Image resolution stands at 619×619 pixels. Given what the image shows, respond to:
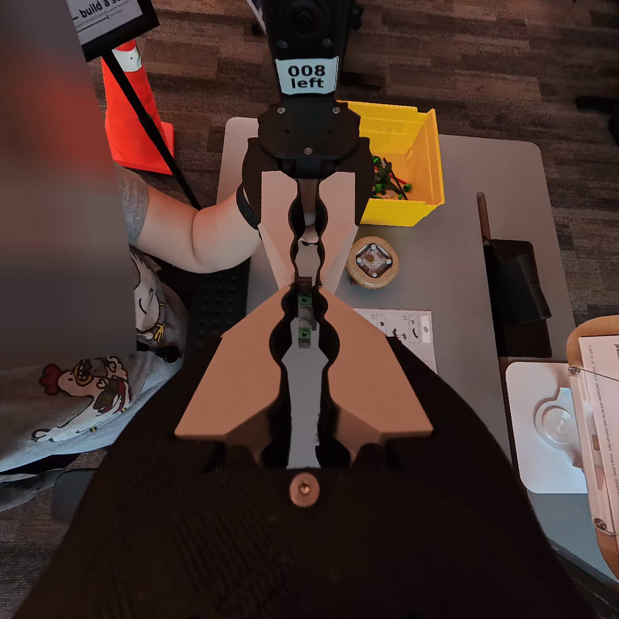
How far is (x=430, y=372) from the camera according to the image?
0.264ft

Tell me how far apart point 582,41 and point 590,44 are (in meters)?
0.056

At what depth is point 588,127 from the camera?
1613 mm

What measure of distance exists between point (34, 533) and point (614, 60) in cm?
406.6

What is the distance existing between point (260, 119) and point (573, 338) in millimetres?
511

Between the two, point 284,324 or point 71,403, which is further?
point 71,403

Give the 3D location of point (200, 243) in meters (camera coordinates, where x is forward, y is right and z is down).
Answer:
(0.417, -0.176, -0.107)

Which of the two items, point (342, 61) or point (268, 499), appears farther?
point (342, 61)

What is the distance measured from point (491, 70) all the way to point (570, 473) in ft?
7.545

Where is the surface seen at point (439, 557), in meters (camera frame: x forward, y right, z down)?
(0.042, 0.021, 0.040)

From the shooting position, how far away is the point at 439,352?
0.508 meters

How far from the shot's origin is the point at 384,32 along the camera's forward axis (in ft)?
5.529

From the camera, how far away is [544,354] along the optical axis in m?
0.521

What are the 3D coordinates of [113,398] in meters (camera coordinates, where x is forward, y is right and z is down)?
(0.368, -0.278, 0.127)

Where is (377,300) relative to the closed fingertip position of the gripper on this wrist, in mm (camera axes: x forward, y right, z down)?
(371, 139, -5)

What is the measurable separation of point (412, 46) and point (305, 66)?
7.393 feet

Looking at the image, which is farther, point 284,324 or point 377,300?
point 377,300

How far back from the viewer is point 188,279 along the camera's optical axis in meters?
0.635

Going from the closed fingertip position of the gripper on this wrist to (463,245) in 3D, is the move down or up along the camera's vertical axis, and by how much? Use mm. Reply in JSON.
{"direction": "up", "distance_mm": 127}

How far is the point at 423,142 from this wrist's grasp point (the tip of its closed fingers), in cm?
56.4

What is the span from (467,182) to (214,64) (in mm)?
1735

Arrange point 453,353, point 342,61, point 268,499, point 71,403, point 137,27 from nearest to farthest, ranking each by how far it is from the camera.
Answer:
point 268,499 → point 71,403 → point 453,353 → point 137,27 → point 342,61

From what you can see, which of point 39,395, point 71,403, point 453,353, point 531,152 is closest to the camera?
point 39,395

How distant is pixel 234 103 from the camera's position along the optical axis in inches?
58.19

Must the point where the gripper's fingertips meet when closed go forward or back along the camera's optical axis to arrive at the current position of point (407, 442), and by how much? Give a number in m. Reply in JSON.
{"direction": "back", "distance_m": 0.091}

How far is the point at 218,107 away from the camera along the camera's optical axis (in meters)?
1.463

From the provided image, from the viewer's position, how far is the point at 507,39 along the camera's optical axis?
1.737 m
